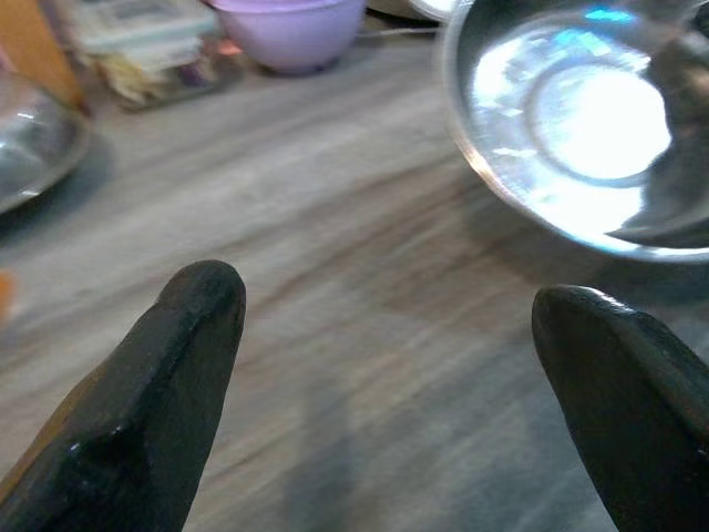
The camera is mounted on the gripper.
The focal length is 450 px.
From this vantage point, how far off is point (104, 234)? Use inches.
around 9.3 inches

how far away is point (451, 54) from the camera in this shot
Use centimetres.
around 17.9 centimetres

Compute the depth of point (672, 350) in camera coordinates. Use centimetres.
around 6.9 centimetres

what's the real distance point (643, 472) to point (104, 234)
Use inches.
around 9.8 inches

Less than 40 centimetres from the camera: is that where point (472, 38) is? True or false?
true

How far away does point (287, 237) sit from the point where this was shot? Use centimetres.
around 22.4 centimetres

